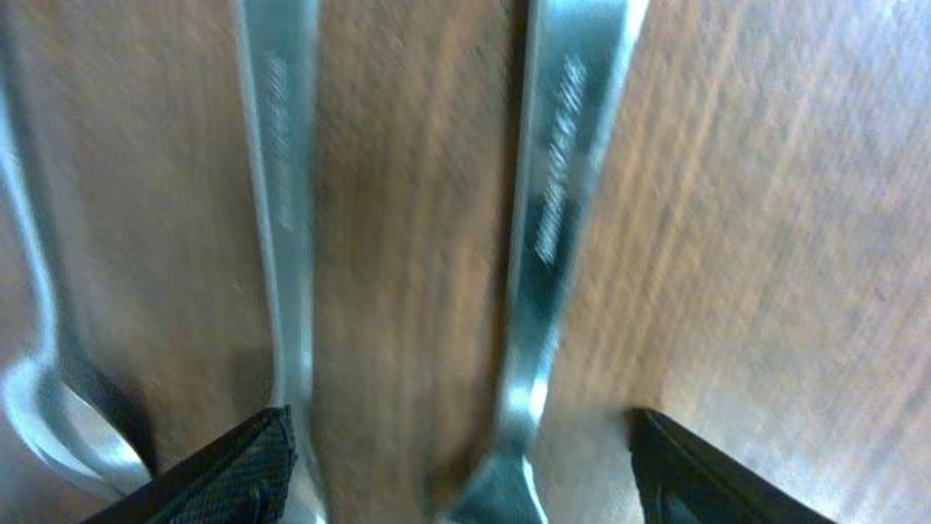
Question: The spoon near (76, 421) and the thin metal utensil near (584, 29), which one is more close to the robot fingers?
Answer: The thin metal utensil.

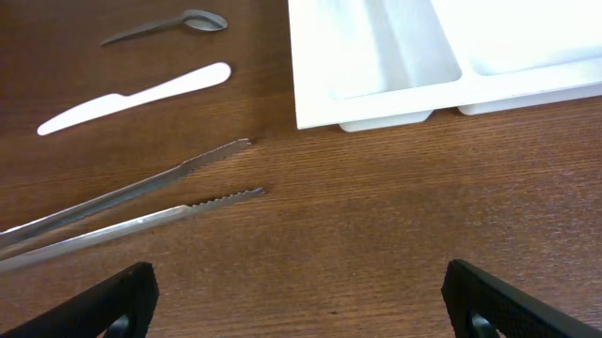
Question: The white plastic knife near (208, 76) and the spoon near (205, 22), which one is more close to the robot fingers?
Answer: The white plastic knife.

